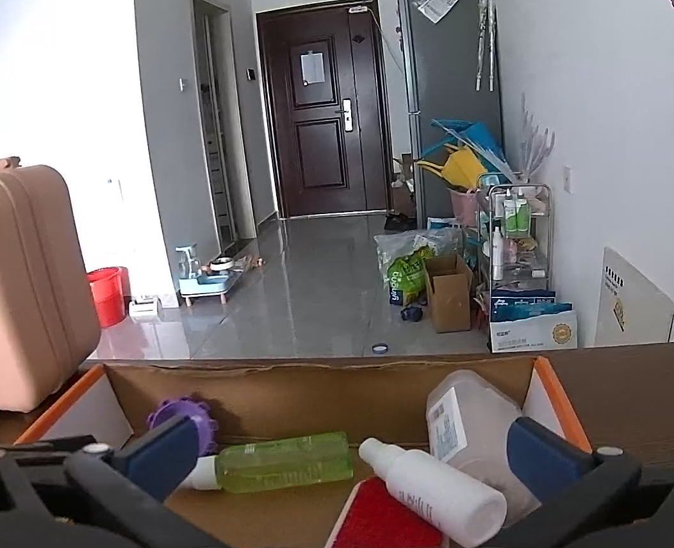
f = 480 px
The range from the camera to the spot at (x=262, y=415) is 33.1 cm.
The distance between the lens and the spot at (x=516, y=243) is 176.4 cm.
The range from the camera to the spot at (x=117, y=442) is 33.8 cm.
The photo places the spot at (x=450, y=395) at a depth of 27.5 cm.
Looking through the camera, the spot at (x=551, y=502) is about 6.6 cm away.
The z-distance from the camera to the spot at (x=129, y=26) is 226.1 cm.
